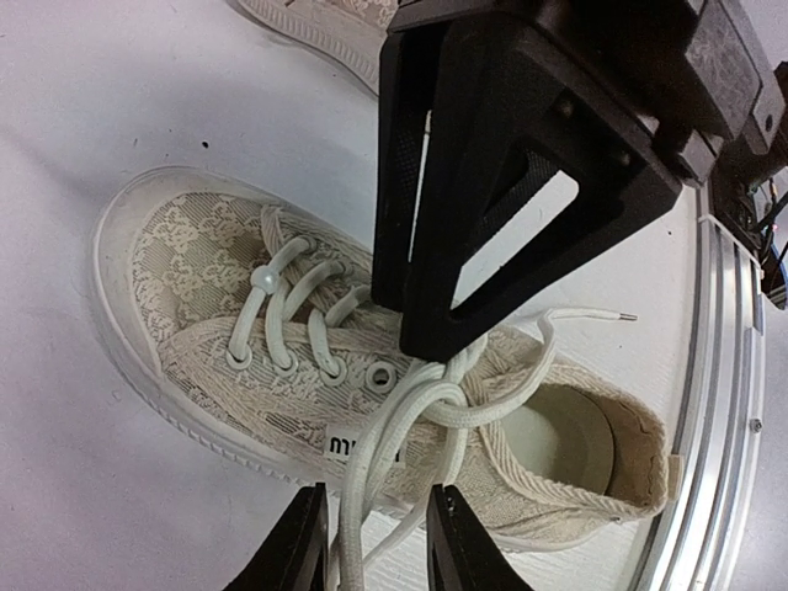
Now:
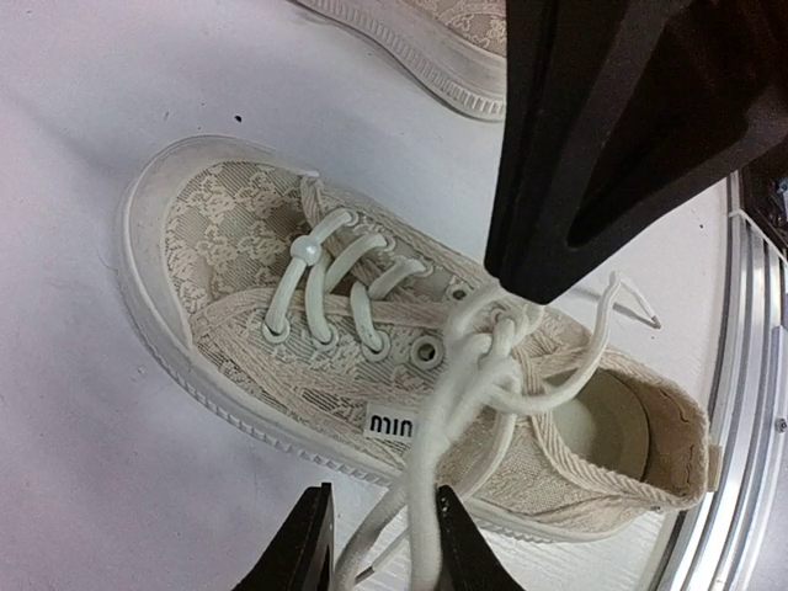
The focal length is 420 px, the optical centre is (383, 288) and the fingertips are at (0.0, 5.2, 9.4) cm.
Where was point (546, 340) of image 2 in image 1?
[499, 360]
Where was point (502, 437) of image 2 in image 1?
[453, 457]
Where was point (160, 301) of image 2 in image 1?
[130, 330]
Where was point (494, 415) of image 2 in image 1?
[445, 436]
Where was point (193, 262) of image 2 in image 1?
[160, 293]
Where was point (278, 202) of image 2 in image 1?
[240, 231]
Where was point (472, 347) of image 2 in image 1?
[425, 374]
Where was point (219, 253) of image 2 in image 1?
[185, 282]
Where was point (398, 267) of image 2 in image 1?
[353, 294]
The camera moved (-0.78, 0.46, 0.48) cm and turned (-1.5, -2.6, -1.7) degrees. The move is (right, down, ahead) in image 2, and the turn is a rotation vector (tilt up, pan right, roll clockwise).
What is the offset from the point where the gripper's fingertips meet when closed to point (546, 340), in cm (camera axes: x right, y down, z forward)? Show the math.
Same point in image 1: (499, 360)
Lens distortion: too large to triangulate
Estimated depth ≈ 11.5 cm
Right of the camera ≈ 4.7 cm
Down from the camera ≈ 1.5 cm
Offset = (right, down, depth) - fingertips = (4.7, 1.5, 11.5) - (0.0, 5.2, 9.4) = (4.7, -3.7, 2.1) cm
Between the fingers? no
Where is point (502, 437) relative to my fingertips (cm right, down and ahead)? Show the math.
Same point in image 1: (453, 457)
Lens distortion: too large to triangulate
Estimated depth ≈ 10.1 cm
Right of the camera ≈ 3.1 cm
Down from the camera ≈ 3.9 cm
Offset = (right, down, depth) - fingertips = (3.1, 3.9, 10.1) - (0.0, 5.2, 9.4) = (3.1, -1.3, 0.7) cm
Between the fingers? maybe
